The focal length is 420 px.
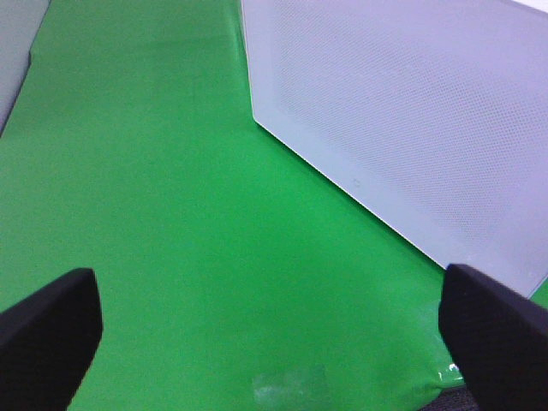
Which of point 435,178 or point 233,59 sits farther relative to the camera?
point 233,59

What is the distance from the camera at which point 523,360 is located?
0.285 feet

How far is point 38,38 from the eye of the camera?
0.746m

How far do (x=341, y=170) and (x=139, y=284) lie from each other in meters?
0.228

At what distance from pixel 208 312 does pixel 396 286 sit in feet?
0.566

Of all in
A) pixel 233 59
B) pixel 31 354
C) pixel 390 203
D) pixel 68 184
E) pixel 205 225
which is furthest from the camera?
pixel 233 59

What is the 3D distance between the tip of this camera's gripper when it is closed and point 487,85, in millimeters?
202

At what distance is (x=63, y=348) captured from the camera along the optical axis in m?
0.100

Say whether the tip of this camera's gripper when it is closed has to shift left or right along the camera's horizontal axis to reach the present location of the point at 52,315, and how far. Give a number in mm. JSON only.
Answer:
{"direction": "left", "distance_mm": 49}

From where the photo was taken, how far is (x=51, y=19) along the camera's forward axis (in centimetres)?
79.1

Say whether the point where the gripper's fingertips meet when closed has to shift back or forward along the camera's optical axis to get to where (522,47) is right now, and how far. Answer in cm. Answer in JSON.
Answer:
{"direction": "forward", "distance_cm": 10.2}

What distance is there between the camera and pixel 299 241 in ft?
1.399

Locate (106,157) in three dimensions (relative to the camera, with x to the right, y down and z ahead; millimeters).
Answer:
(-206, -36, 528)

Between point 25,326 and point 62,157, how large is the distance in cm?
50.0

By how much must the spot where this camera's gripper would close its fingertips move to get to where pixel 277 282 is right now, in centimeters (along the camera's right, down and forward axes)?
(0.5, 5.8, 27.7)

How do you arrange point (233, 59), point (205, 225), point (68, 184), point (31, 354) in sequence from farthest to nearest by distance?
point (233, 59) > point (68, 184) > point (205, 225) > point (31, 354)

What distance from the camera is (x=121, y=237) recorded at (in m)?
0.444

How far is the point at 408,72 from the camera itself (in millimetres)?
294

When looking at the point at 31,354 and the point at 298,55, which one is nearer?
the point at 31,354

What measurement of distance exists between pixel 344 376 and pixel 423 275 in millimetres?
121

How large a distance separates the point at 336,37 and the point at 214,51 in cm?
38.7

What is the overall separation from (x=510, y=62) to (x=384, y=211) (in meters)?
0.198

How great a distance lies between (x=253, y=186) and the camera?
1.577 ft

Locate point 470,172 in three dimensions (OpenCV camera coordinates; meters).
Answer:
(0.136, -0.010, 0.293)

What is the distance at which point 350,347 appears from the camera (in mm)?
353

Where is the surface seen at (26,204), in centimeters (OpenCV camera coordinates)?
(-27.9, 2.0, 48.5)

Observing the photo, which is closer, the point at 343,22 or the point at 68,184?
the point at 343,22
